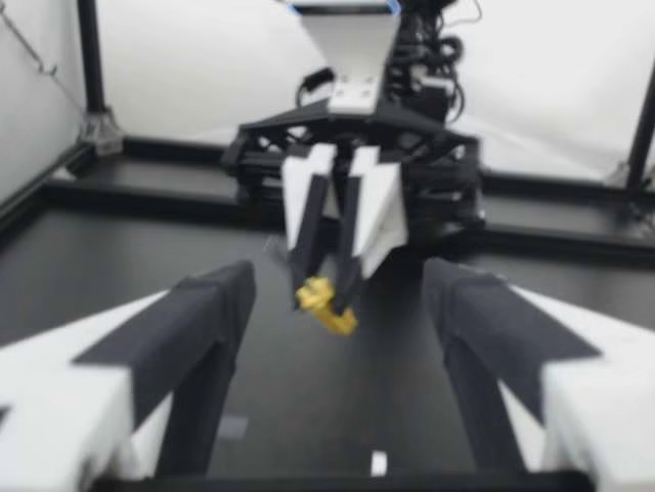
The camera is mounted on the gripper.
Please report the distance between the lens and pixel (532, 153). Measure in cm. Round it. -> Somewhere near 96 cm.
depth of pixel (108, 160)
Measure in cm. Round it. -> 89 cm from the camera.
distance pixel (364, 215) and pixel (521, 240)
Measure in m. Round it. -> 0.46 m
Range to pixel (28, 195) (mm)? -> Pixel (28, 195) sits about 745 mm away.
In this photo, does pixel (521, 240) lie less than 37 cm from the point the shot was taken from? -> no
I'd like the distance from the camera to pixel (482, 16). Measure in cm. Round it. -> Its depth is about 90 cm.
